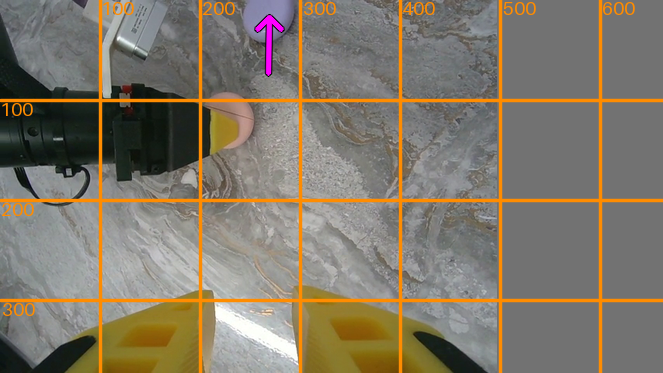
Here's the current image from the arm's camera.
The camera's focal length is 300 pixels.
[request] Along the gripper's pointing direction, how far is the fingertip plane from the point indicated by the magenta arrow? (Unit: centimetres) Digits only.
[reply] 24.7
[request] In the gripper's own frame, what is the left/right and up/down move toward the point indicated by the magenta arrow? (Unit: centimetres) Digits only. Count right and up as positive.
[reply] [+1.9, +9.5]
